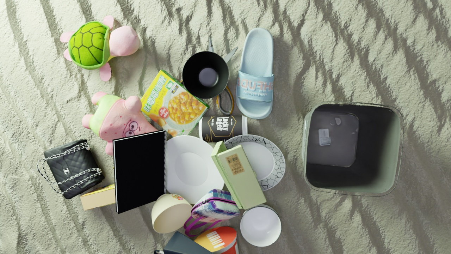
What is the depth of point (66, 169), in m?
0.857
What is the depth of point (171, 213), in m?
0.873
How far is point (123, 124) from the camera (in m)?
0.854
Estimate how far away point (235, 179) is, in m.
0.817
